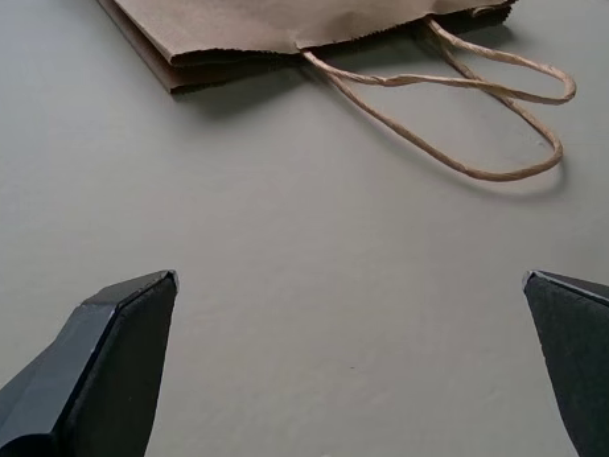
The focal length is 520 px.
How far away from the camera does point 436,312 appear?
156 millimetres

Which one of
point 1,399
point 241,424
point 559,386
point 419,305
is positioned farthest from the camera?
point 419,305

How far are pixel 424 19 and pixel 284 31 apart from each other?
0.071 metres

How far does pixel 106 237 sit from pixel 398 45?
0.525ft

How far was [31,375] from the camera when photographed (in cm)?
6.5

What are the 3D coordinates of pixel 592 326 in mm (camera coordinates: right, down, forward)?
(45, 15, 79)

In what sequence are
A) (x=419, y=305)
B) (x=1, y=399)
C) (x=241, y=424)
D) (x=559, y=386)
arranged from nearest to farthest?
(x=1, y=399)
(x=559, y=386)
(x=241, y=424)
(x=419, y=305)

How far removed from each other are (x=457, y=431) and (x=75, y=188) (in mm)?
130

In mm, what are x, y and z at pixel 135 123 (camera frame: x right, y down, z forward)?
(-57, -35, 179)

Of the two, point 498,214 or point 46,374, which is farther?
point 498,214

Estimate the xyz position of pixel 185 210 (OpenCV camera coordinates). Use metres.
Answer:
(-0.036, -0.005, 0.162)

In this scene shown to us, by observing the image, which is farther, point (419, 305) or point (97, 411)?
point (419, 305)

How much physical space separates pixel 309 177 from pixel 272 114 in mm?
32

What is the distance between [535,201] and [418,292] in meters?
0.068

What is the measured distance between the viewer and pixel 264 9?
0.225 metres

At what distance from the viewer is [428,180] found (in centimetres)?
19.0

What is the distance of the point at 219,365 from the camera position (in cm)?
13.3

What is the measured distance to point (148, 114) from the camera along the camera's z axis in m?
0.183

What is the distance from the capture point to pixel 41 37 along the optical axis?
0.644ft

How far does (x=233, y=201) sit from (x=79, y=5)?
0.368 ft

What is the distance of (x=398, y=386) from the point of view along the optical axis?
13.9cm

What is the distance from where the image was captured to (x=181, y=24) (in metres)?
0.207

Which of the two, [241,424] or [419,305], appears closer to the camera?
[241,424]
